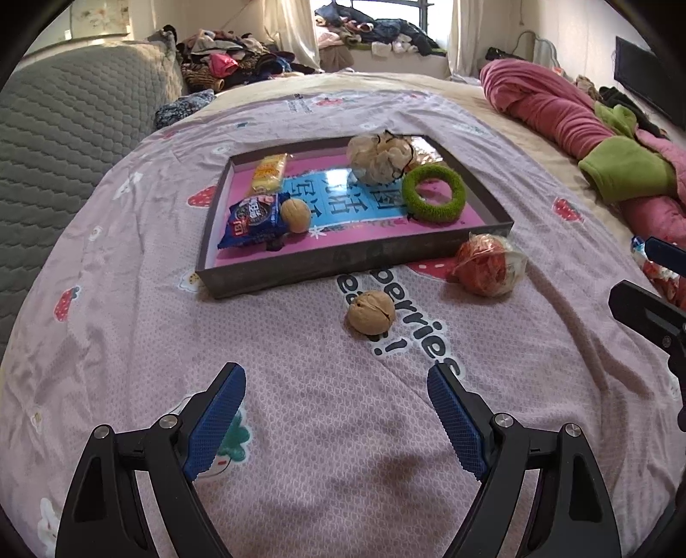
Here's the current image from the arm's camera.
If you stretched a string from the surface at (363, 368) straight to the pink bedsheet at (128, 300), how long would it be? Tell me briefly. About 24.0 cm.
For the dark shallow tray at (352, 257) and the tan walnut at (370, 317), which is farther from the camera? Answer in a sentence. The farther one is the dark shallow tray.
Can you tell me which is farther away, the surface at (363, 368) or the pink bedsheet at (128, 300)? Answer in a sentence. That would be the pink bedsheet at (128, 300).
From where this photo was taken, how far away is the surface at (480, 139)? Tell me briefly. Estimated at 41.4 cm.
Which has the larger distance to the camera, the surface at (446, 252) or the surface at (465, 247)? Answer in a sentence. The surface at (446, 252) is the farther one.
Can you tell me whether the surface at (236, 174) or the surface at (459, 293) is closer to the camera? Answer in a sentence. The surface at (459, 293) is in front.
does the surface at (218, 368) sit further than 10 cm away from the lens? Yep
